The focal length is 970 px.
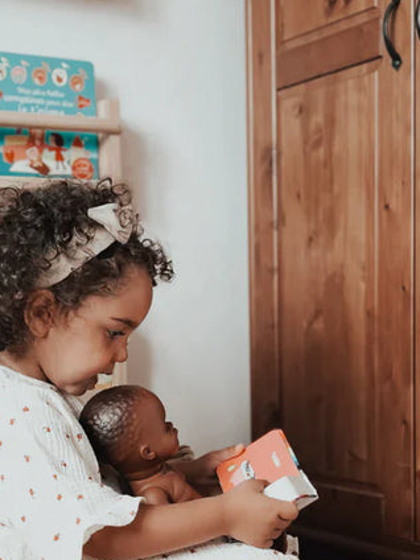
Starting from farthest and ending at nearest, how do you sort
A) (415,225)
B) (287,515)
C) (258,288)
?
1. (258,288)
2. (415,225)
3. (287,515)

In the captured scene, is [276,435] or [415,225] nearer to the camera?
[276,435]

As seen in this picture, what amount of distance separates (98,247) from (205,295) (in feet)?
3.14

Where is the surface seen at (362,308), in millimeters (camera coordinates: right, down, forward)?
(284, 57, 1858)

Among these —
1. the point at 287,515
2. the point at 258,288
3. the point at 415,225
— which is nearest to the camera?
the point at 287,515

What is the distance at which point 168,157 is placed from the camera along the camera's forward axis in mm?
2152

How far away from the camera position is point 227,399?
2187mm

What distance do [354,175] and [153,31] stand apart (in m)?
0.58

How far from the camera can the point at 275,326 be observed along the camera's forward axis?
2080mm

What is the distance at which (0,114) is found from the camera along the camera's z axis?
182 centimetres

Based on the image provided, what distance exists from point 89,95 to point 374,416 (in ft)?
2.79

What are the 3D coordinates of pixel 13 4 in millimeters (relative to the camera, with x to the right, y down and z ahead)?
(-391, -541, 1965)

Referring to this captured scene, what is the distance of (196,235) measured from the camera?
2181mm

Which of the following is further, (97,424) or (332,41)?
(332,41)

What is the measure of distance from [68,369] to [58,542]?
0.80 ft

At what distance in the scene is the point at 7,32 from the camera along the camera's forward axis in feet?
6.42

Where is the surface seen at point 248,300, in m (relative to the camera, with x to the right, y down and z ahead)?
(0.09, 0.05, 2.23)

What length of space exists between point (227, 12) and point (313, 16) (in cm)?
31

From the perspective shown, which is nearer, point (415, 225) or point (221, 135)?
point (415, 225)

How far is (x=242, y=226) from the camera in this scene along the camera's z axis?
227 centimetres

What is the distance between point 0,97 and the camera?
1873 millimetres

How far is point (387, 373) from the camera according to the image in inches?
70.8

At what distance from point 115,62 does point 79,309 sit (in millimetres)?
1018
